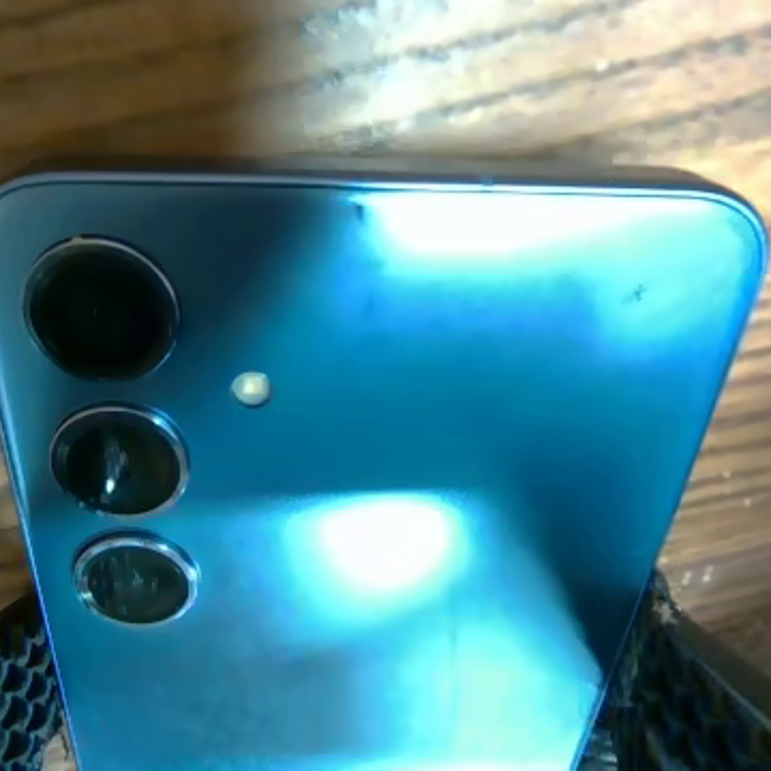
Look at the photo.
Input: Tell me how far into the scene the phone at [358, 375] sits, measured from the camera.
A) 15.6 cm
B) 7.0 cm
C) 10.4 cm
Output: B) 7.0 cm
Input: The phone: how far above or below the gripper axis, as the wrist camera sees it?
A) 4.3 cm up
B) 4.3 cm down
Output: A) 4.3 cm up
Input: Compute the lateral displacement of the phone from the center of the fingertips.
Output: 0.6 cm to the right
